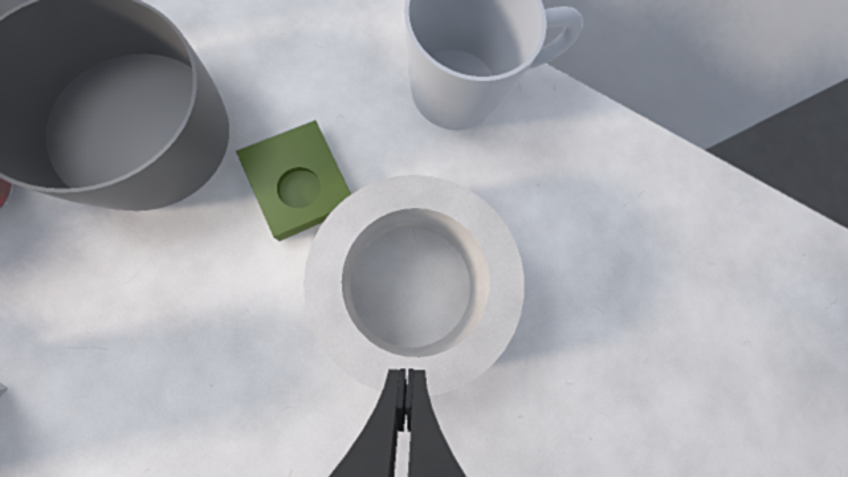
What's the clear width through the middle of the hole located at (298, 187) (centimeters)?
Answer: 2.6 cm
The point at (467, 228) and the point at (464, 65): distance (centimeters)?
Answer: 13.6 cm
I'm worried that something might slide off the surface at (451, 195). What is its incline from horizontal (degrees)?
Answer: 0 degrees
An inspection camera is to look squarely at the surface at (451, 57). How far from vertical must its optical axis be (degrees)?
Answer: 0 degrees
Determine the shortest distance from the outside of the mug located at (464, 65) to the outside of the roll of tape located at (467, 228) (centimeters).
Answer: 4.9 cm
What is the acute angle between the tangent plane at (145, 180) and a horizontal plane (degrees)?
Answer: 89 degrees
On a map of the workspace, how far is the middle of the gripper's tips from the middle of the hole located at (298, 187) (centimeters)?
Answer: 11.7 cm
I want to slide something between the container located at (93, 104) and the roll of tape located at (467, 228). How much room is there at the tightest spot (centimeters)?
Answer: 8.4 cm
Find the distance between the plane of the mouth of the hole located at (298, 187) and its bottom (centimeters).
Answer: 0.6 cm
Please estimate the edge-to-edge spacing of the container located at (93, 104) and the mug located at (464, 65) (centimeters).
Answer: 11.2 cm
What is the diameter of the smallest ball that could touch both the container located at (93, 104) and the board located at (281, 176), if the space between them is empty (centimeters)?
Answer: 0.9 cm
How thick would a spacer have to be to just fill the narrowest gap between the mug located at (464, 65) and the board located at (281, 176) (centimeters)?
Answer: 6.5 cm
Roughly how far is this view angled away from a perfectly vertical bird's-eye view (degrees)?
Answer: 12 degrees
